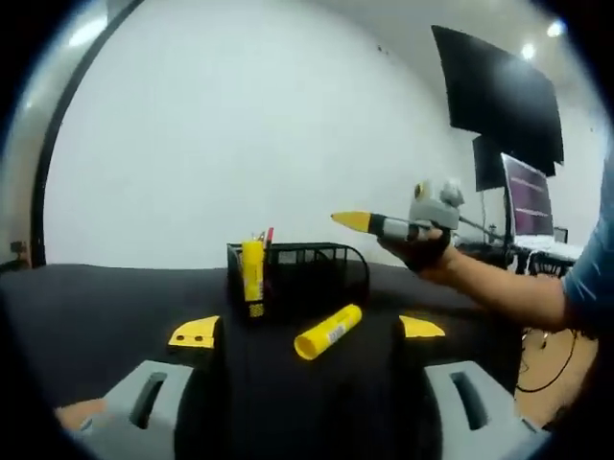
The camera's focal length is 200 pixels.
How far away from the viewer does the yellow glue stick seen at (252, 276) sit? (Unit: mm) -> around 266 mm
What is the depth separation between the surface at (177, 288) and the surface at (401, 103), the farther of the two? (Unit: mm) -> around 783 mm
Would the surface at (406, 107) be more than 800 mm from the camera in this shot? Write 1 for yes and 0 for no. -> 1
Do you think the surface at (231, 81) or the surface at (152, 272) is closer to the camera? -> the surface at (152, 272)
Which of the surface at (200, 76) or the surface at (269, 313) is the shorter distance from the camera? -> the surface at (269, 313)
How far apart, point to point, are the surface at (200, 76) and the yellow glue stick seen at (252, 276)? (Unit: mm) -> around 724 mm
